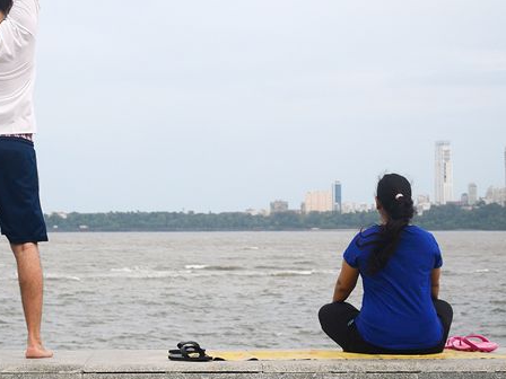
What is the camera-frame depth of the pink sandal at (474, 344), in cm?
565.6
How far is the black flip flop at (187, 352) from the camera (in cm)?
509.0
